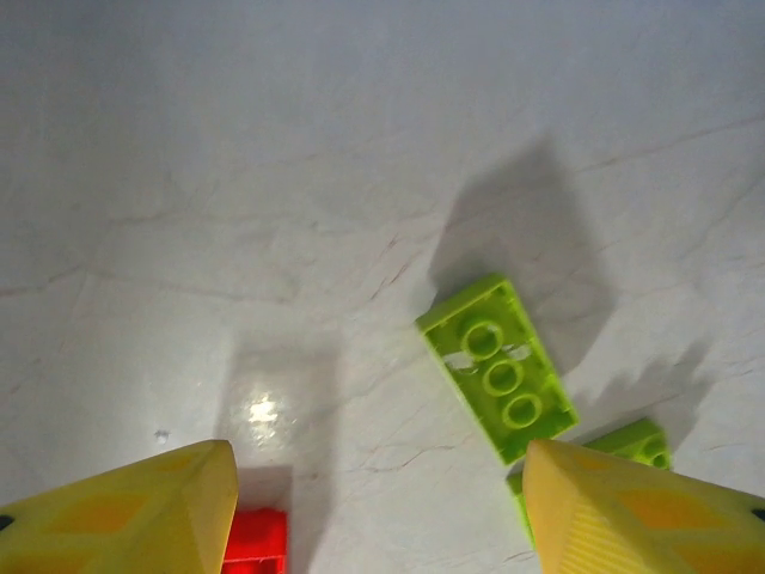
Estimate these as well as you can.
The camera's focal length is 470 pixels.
Which of the loose red brick at pixel (255,541) or the upturned lime brick at pixel (496,365) has the larger y coordinate if y increases upward in the image? The upturned lime brick.
If the loose red brick at pixel (255,541) were slid right in the camera's view with the gripper held still, would the two get closer? Yes.
If you edit the photo so the upturned lime brick at pixel (496,365) and the loose red brick at pixel (255,541) trade places, would the loose red brick at pixel (255,541) then be on the right or left of the upturned lime brick at pixel (496,365)? Right.
